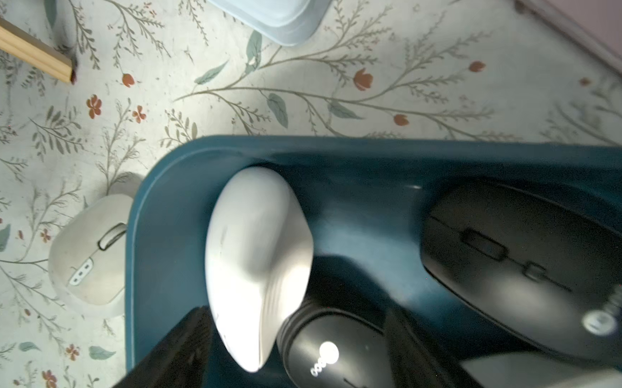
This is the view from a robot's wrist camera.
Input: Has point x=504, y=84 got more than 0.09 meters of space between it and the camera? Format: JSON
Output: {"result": true}
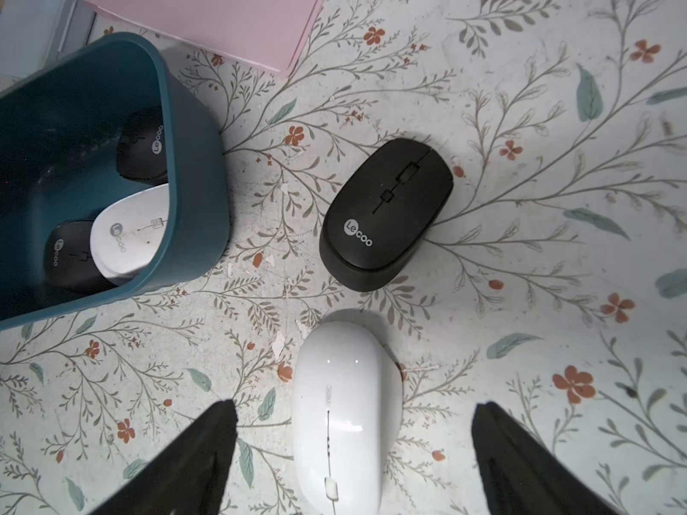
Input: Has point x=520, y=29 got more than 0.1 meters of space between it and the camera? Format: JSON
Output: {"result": true}
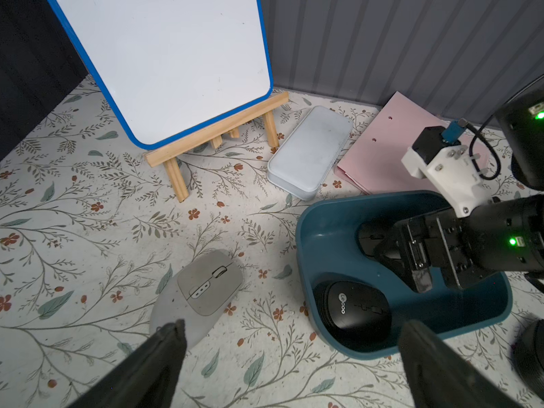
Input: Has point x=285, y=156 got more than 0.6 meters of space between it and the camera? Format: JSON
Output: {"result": false}
